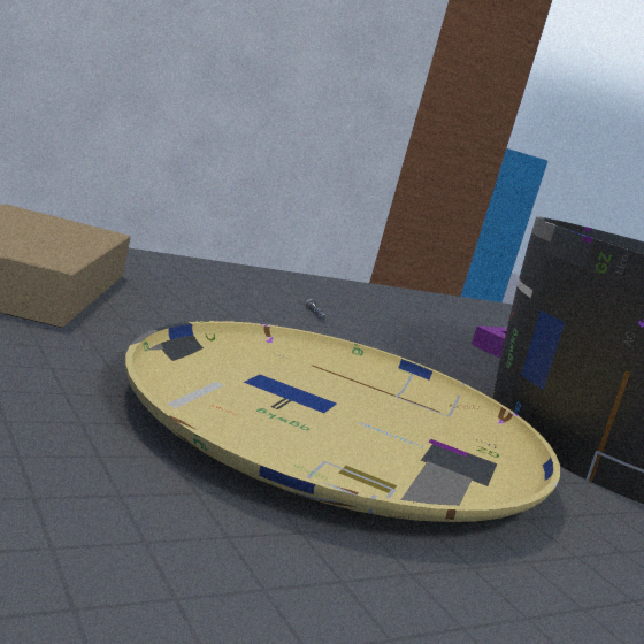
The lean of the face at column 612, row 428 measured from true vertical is 6 deg.
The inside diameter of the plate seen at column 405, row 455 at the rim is 0.19m.
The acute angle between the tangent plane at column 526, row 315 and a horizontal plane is 85 deg.
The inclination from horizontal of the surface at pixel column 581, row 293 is 87 deg.
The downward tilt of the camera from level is 14 deg.
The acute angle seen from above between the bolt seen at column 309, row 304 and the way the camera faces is 22 deg.
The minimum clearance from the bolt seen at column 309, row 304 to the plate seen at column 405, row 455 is 0.10m.
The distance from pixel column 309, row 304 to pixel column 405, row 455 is 0.25m.
